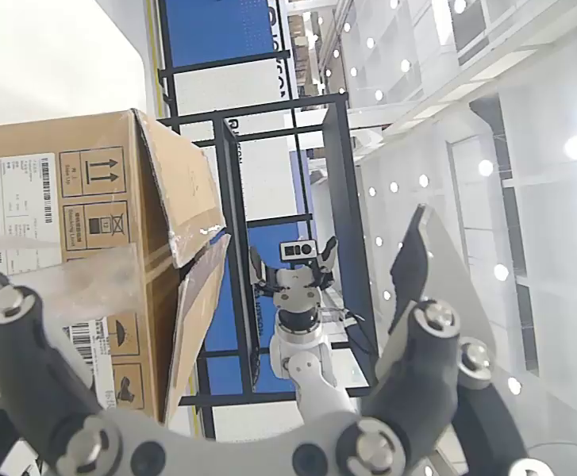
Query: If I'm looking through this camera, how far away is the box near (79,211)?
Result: 0.244 m
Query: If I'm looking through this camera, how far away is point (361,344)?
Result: 1.178 m
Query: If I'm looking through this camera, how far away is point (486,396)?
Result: 0.086 m
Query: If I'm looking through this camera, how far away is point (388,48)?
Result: 5.410 m
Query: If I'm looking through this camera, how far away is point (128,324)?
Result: 0.247 m
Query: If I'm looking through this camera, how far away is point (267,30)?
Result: 3.152 m
